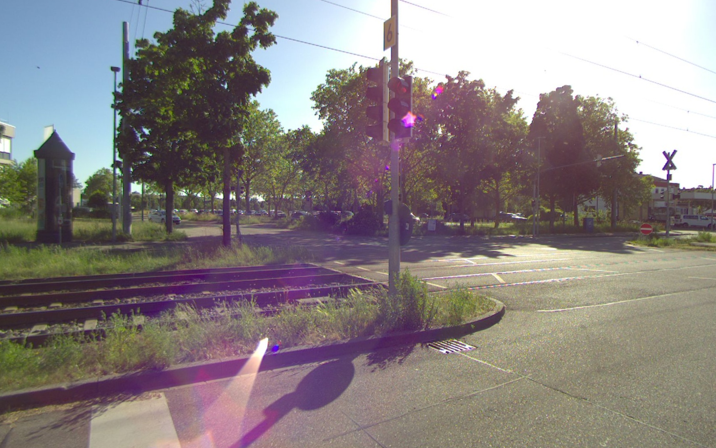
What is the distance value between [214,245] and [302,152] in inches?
897

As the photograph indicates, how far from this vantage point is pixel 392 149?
5956 mm

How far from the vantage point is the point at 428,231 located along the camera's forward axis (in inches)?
1326

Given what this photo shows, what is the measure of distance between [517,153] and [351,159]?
16.6m

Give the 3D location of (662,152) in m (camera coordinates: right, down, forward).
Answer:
(19.53, -4.42, 27.44)

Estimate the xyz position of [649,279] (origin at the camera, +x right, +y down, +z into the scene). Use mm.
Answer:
(6931, 1258, 10206)

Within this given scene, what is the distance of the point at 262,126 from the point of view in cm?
5019

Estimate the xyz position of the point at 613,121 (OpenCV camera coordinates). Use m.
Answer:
(28.79, -11.11, 48.06)

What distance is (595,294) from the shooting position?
8.11m

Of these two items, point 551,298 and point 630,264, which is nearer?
point 551,298

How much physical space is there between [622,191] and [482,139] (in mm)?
25110

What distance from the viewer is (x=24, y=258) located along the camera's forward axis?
10448 mm

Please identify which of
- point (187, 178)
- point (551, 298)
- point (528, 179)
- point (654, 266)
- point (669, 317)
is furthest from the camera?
point (528, 179)

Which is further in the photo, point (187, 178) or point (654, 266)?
point (187, 178)

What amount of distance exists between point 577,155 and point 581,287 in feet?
117

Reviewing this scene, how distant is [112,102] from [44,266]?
577 inches

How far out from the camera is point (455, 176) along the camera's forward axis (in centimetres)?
3827

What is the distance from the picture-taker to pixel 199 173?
26.8m

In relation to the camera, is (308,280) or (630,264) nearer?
(308,280)

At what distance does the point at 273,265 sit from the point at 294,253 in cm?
134

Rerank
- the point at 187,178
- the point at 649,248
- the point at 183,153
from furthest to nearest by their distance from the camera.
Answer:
the point at 187,178 > the point at 183,153 > the point at 649,248

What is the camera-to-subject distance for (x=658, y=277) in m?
10.7

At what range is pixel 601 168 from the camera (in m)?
43.7
